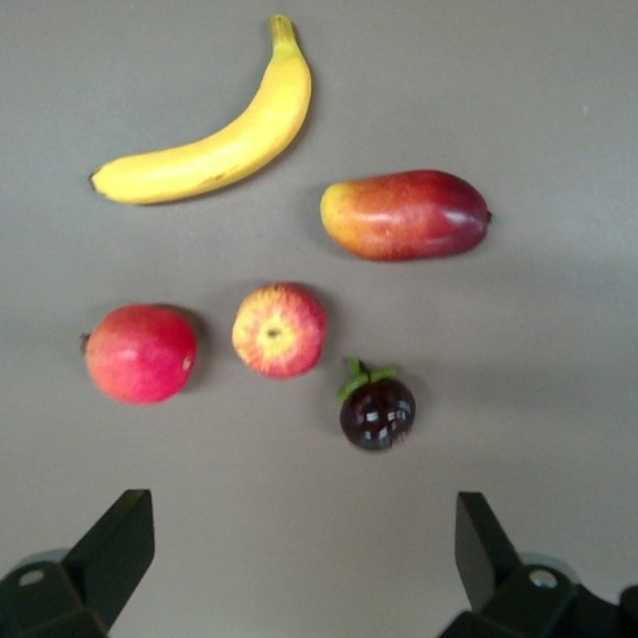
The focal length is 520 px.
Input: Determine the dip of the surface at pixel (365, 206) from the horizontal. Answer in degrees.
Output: 20 deg
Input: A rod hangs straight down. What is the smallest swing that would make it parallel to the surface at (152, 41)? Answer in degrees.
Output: 90 deg
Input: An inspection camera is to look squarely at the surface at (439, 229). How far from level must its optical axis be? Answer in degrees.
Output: 73 deg
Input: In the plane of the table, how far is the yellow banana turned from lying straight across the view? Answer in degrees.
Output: 40 deg
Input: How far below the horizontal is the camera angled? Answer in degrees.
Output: 79 deg
